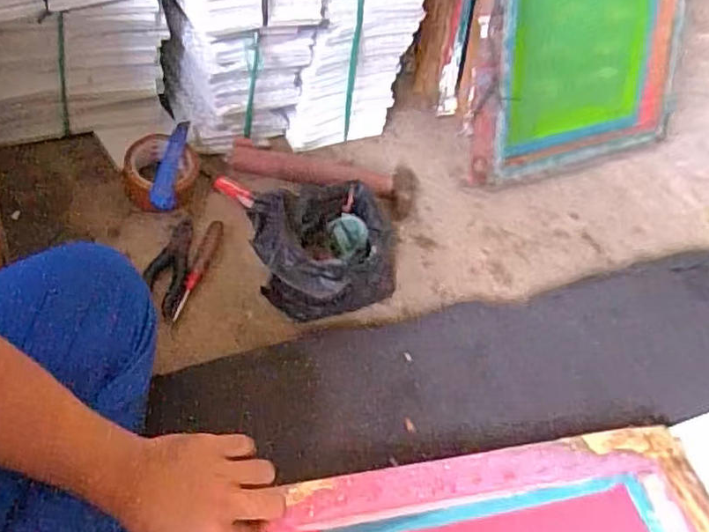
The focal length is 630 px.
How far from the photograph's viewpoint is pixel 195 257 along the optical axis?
77.6cm

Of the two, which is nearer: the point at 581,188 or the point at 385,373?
the point at 385,373

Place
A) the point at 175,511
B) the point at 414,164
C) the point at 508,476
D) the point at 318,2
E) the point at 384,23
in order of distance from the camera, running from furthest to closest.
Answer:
the point at 414,164, the point at 384,23, the point at 318,2, the point at 508,476, the point at 175,511

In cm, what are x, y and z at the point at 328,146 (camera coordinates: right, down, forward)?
(-4.4, -18.0, 93.7)

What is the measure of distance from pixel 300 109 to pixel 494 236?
32.1 centimetres

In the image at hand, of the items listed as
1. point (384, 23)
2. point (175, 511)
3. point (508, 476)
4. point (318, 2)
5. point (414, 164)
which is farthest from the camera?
point (414, 164)

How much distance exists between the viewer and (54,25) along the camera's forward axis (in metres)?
0.675

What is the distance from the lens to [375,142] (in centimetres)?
95.8

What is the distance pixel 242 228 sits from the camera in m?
0.806

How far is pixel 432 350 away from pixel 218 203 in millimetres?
322

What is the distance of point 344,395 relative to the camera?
0.733 m

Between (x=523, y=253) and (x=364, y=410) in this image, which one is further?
(x=523, y=253)

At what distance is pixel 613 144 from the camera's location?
3.390ft

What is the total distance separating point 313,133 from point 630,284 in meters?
0.457

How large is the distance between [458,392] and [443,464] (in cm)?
11.9

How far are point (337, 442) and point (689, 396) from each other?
0.405 m

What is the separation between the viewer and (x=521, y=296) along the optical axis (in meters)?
0.865

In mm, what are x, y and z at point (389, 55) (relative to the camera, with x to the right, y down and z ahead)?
(45, -298, 886)

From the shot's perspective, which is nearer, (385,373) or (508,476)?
(508,476)

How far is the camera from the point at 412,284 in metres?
0.841

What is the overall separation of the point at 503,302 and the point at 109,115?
1.915ft

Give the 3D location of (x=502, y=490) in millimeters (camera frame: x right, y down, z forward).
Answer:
(132, 211, 669)

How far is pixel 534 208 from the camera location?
37.52 inches
